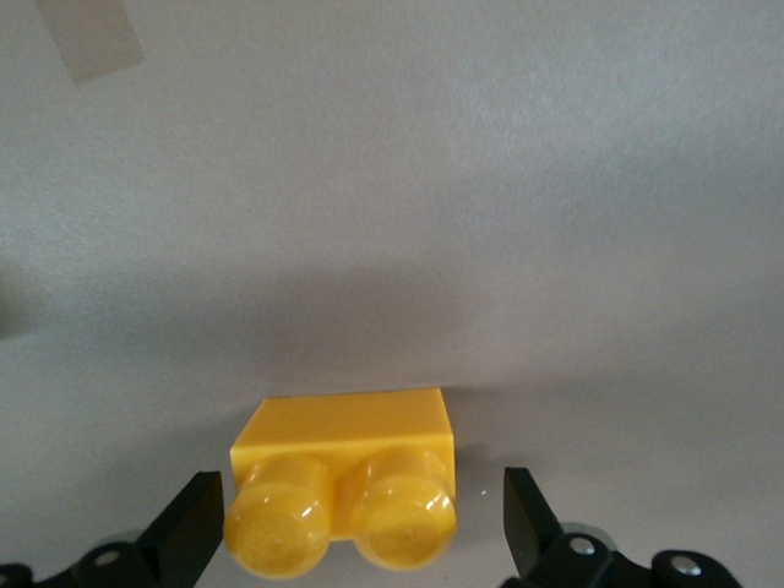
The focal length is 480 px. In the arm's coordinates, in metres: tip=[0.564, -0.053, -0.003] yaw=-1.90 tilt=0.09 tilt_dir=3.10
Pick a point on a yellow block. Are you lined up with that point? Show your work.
Yellow block: at (348, 486)
Going straight down, the gripper lands at: (366, 478)
Error right in the image ≈ -0.003 m
Error up in the image ≈ 0.016 m
Image right, in the arm's axes = (cos(yaw), sin(yaw)) = (cos(-1.90), sin(-1.90)) = (-0.323, -0.946)
Image up, in the arm's axes = (-sin(yaw), cos(yaw)) = (0.946, -0.323)
Move = error right * image right + error up * image up = -0.003 * (-0.323, -0.946) + 0.016 * (0.946, -0.323) = (0.016, -0.002) m
Target = tip + move = (0.564, -0.053) + (0.016, -0.002) = (0.580, -0.055) m
Distance to move = sqrt(0.016^2 + (-0.002)^2) = 0.016 m
Lined up (within 0.02 m)? 0.016 < 0.02, so yes
